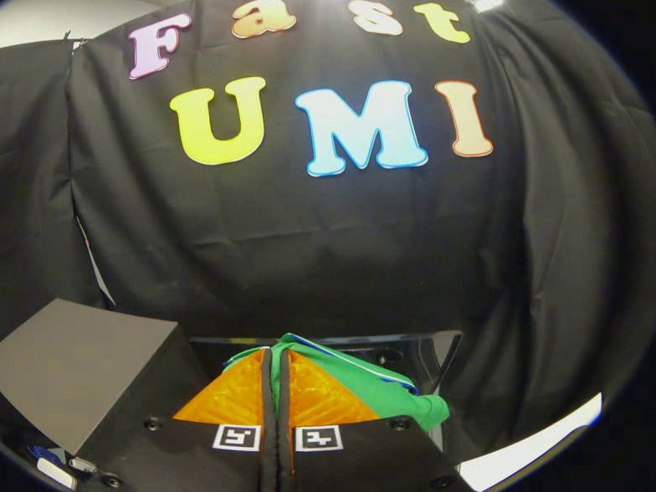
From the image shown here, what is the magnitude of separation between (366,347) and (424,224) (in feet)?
2.075

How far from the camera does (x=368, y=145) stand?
2.489ft

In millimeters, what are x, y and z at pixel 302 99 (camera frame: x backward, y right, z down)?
(-720, -59, -507)

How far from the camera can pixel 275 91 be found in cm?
71.5

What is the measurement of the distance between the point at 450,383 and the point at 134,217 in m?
1.518

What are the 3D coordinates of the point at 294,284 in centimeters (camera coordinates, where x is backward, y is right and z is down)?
(-90.4, -10.8, 15.0)

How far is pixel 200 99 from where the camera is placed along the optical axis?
69.4cm

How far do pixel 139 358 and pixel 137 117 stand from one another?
2.847ft

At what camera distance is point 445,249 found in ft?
2.919

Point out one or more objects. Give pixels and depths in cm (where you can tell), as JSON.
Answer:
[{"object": "green garment", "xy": [384, 399]}, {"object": "flat grey panel", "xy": [74, 366], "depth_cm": 22.2}]

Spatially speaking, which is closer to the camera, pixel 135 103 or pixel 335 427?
pixel 335 427

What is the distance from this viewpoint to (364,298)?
0.929 m

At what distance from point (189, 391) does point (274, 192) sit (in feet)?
2.182

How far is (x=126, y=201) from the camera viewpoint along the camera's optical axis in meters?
0.742

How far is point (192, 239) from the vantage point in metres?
0.839

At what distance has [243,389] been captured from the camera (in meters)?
0.093

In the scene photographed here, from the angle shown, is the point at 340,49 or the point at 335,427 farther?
the point at 340,49
